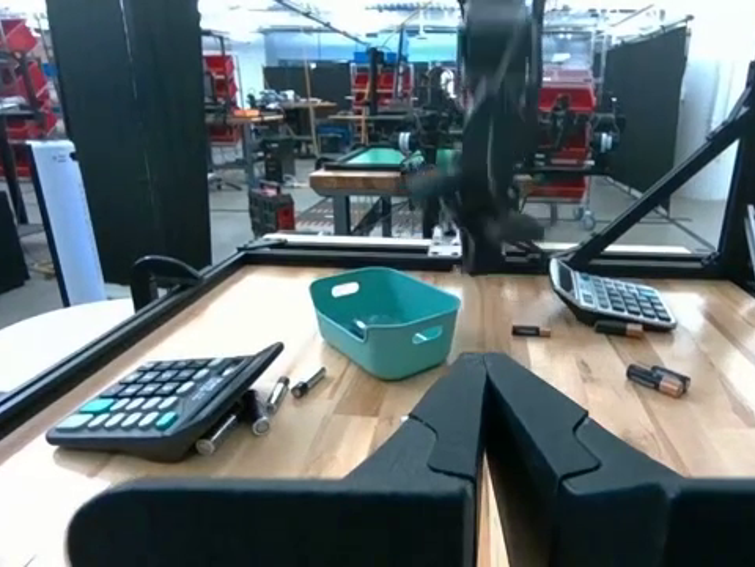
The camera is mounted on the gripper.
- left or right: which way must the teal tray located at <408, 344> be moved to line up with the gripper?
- right
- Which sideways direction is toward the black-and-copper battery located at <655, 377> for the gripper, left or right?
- right
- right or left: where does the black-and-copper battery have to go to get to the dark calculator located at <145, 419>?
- left
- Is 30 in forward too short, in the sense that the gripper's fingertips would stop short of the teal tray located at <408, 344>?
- no
